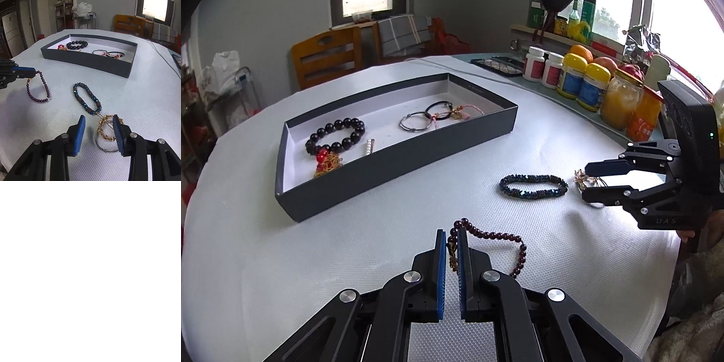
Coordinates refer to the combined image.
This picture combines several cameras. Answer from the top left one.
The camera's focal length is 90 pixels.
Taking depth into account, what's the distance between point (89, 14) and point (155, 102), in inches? approx. 52.2 inches
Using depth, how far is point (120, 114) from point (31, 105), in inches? approx. 6.8 inches
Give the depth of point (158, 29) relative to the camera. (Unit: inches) approx. 27.7 inches
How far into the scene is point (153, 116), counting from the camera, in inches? approx. 5.4 inches
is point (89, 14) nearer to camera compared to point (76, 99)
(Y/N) N
